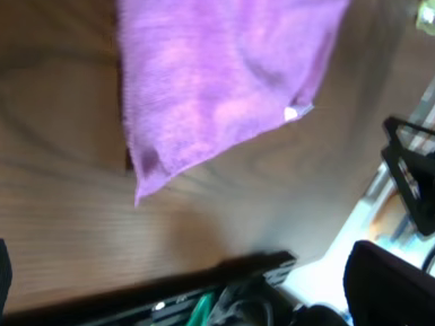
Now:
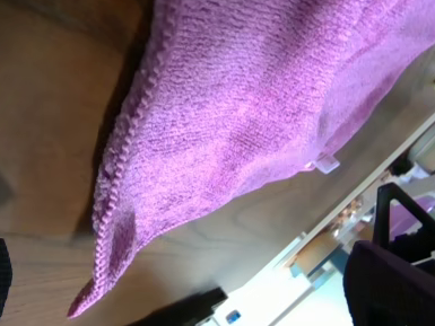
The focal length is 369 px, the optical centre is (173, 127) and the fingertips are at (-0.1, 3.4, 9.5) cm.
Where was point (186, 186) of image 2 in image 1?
[185, 134]
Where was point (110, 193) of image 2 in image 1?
[129, 136]
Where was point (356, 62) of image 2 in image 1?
[277, 32]
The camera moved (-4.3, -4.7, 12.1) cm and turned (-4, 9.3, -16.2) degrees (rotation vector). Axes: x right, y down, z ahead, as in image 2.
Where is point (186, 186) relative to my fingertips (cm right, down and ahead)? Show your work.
Same point in image 1: (185, 134)
Lens distortion: small
With the camera's turn undone = (185, 134) rotated by (4, -9.3, 16.2) degrees = (127, 103)
Parallax in y = 103 - 186 = -83 px
Pixels from centre = 103 - 127 = -24 px
Depth = (focal length * move down - pixels from centre * move ahead) / parallax = (369 * (-4.7) - (-24) * 12.1) / (-83) = (-1734.3 - (-290.4)) / (-83) = -1443.9 / (-83) = 17.4 cm
Right of the camera = (x - centre x) * depth / focal length = (186 - 173) * 17.4 / 369 = 0.6 cm
Down from the camera = (y - centre y) * depth / focal length = (186 - 127) * 17.4 / 369 = 2.8 cm
From the fingertips = (right, down, depth) - fingertips = (0.6, 2.8, 17.4) - (-0.1, 3.4, 9.5) = (0.7, -0.6, 7.9) cm
Is that point where the fingertips would close? no
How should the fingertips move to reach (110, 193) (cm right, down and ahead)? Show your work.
Same point in image 1: (129, 136)
Lens distortion: small
With the camera's turn undone = (129, 136) rotated by (4, -9.3, 16.2) degrees = (70, 89)
Parallax in y = 89 - 193 = -104 px
Pixels from centre = 89 - 127 = -38 px
Depth = (focal length * move down - pixels from centre * move ahead) / parallax = (369 * (-4.7) - (-38) * 12.1) / (-104) = (-1734.3 - (-459.8)) / (-104) = -1274.5 / (-104) = 12.3 cm
Right of the camera = (x - centre x) * depth / focal length = (110 - 173) * 12.3 / 369 = -2.1 cm
Down from the camera = (y - centre y) * depth / focal length = (193 - 127) * 12.3 / 369 = 2.2 cm
From the fingertips = (right, down, depth) - fingertips = (-2.1, 2.2, 12.3) - (-0.1, 3.4, 9.5) = (-2.0, -1.2, 2.8) cm
Is that point where the fingertips would close? no
